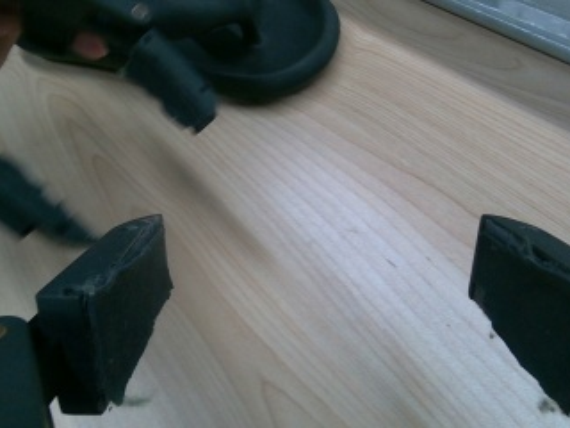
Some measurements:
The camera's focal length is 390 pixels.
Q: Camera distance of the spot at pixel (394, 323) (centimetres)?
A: 17.2 centimetres.
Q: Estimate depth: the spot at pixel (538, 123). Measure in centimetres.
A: 20.3 centimetres.
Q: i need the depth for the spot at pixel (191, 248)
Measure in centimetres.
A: 21.3 centimetres.
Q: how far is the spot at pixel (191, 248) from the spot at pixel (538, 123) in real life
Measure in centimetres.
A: 19.8 centimetres.
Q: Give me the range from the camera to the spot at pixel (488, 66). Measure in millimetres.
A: 227 millimetres.
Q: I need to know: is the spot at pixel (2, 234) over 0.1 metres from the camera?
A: Yes.
